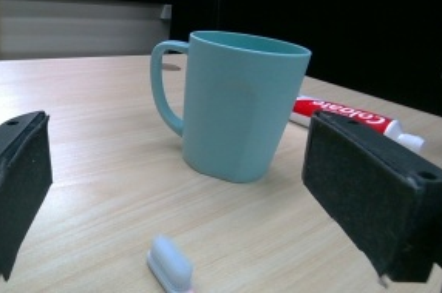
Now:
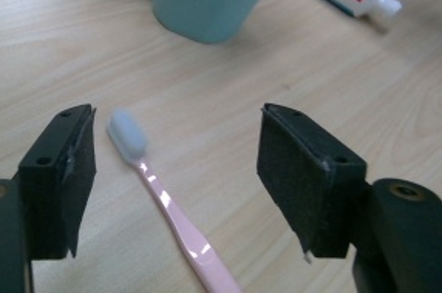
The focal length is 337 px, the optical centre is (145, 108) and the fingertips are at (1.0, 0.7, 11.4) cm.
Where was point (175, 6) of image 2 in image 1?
[203, 149]
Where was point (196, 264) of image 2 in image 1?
out of view
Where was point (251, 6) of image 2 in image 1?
[275, 146]
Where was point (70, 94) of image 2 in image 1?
[108, 229]
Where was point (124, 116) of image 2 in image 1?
[165, 243]
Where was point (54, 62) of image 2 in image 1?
[93, 201]
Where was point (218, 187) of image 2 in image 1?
out of view
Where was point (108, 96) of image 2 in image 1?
[147, 231]
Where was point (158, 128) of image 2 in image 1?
[203, 261]
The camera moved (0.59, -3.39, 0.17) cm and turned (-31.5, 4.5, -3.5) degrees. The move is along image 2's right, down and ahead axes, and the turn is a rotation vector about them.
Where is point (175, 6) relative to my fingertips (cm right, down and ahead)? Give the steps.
Match in image 1: (203, 149)
Lens distortion: small
Without the rotation = (203, 149) rotated by (31.5, -4.5, 3.5) degrees = (183, -42)
Parallax in y = -42 - 6 = -48 px
Pixels from centre = -42 - 108 = -150 px
Depth = (focal length × move down - pixels from centre × move ahead) / parallax = (337 × (-3.39) - (-150) × 0.17) / (-48) = (-1142.43 - (-25.5)) / (-48) = -1116.93 / (-48) = 23.3 cm
Right of the camera = (x - centre x) × depth / focal length = (175 - 145) × 23.3 / 337 = 2.1 cm
Down from the camera = (y - centre y) × depth / focal length = (6 - 108) × 23.3 / 337 = -7.1 cm
From the fingertips = (right, down, depth) - fingertips = (2.1, -7.1, 23.3) - (1.0, 0.7, 11.4) = (1.1, -7.8, 11.9) cm
Between the fingers? no
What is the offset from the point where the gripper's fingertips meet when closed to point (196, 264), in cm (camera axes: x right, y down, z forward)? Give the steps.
Match in image 1: out of view, so can't triangulate
Depth ≈ 15.0 cm
Right of the camera = (x - centre x) × depth / focal length = (196 - 145) × 15.0 / 337 = 2.3 cm
Down from the camera = (y - centre y) × depth / focal length = (264 - 108) × 15.0 / 337 = 6.9 cm
From the fingertips = (right, down, depth) - fingertips = (2.3, 6.9, 15.0) - (1.0, 0.7, 11.4) = (1.3, 6.2, 3.6) cm
Between the fingers? no
